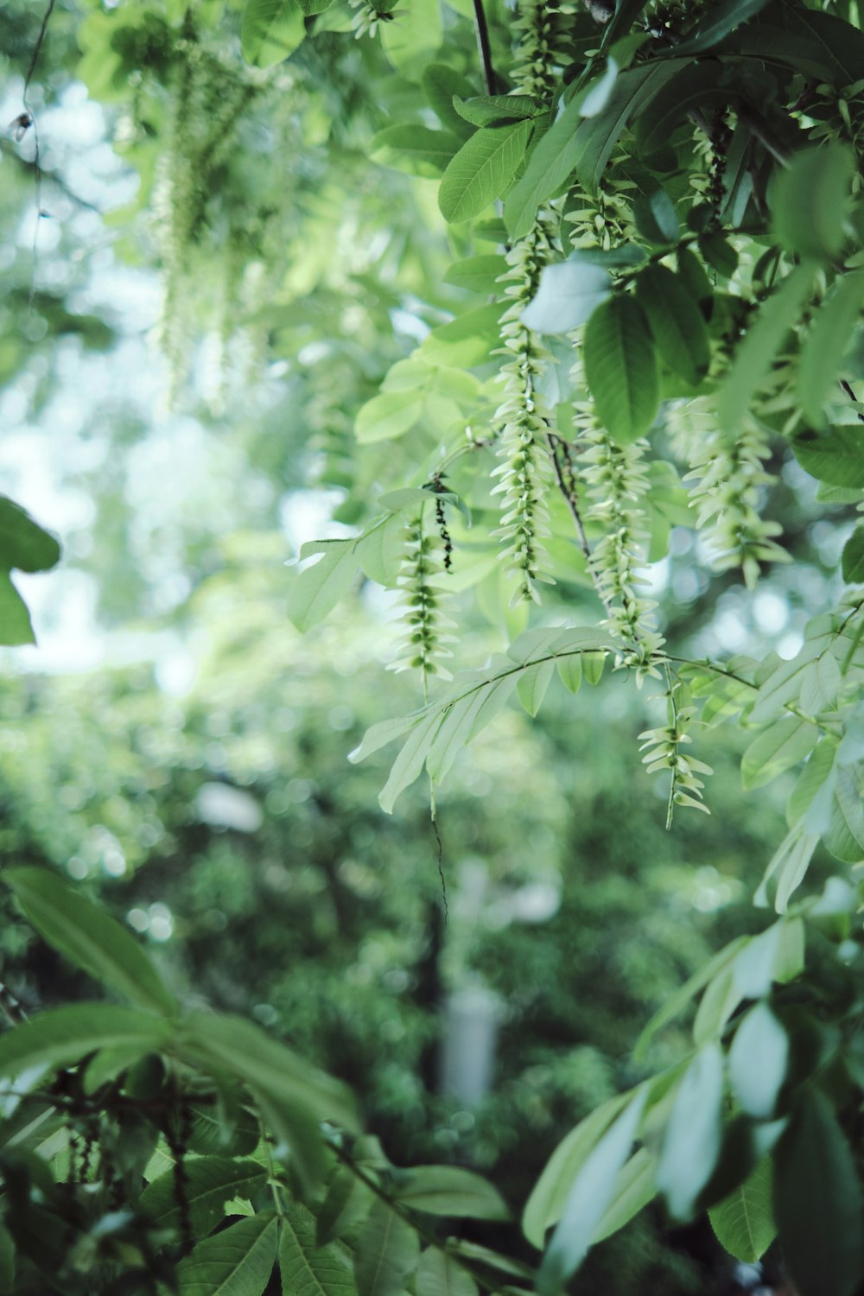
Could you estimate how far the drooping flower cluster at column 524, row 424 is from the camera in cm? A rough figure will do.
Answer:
It's roughly 63 centimetres from the lens.
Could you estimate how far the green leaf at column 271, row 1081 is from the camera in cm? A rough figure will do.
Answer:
It's roughly 42 centimetres from the lens.
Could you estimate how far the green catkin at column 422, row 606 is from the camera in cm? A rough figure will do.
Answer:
It's roughly 67 centimetres from the lens.
